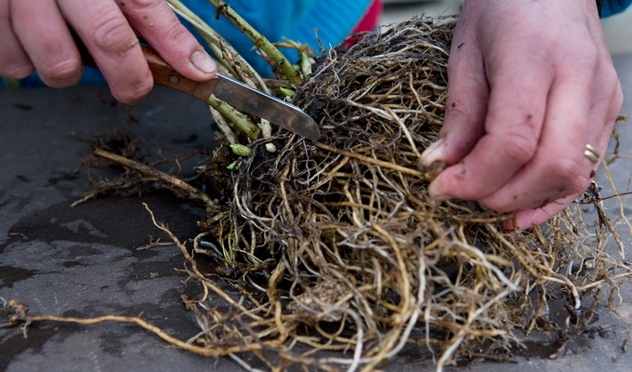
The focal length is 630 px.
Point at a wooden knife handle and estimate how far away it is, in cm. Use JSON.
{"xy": [161, 73], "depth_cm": 42.6}
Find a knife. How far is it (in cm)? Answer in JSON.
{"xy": [229, 94], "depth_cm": 43.5}
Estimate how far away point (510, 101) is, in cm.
35.8
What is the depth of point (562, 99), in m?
0.355
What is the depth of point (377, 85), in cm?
45.7
